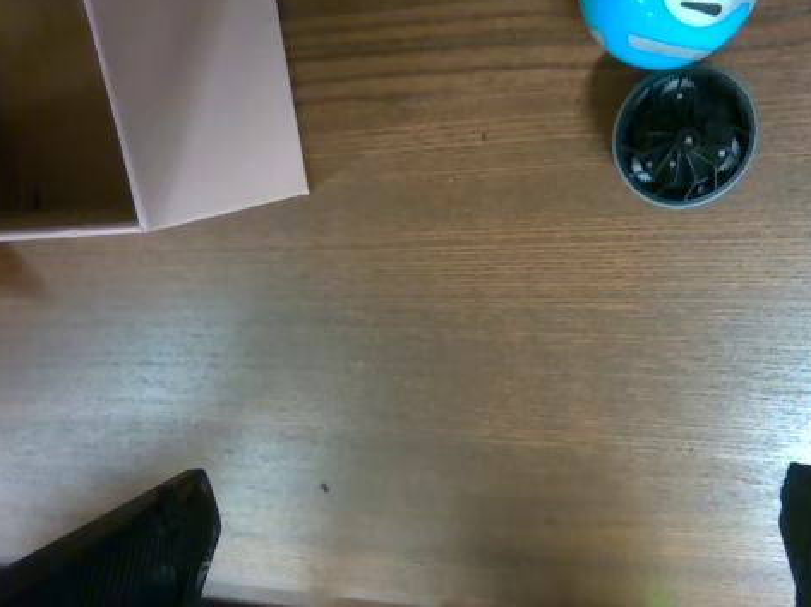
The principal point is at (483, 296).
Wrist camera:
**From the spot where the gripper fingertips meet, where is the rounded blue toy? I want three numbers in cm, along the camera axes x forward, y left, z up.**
(8.0, -5.5, 12.0)

